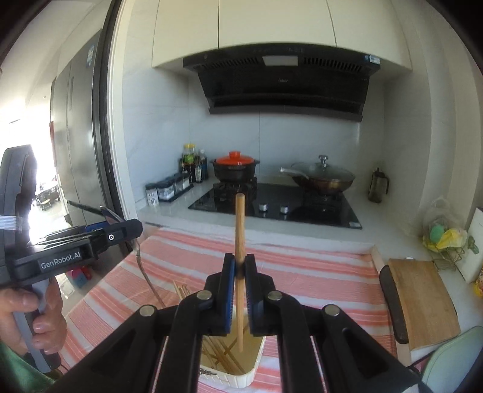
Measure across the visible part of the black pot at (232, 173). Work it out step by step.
Real size: about 19.8 cm
Edge pixels: (214, 171), (254, 171)
Apparent size = 254 - 214 = 40 px
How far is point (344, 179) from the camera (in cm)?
67.3
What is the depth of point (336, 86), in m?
0.666
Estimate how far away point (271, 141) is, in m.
1.054
